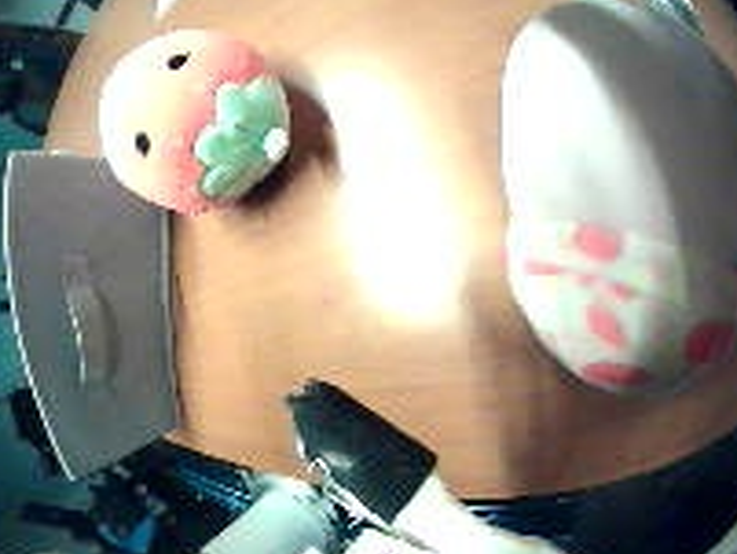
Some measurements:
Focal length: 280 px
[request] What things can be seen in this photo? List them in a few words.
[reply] Round plush-like toy, white object with pink marks, grey panel, wooden surface, black gripper tip
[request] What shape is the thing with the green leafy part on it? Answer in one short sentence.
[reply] It is round, like a ball.
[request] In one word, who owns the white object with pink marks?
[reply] Unknown
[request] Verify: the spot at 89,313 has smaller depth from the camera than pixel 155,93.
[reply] No.
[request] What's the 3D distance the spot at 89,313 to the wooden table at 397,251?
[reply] Around 25.9 centimeters.
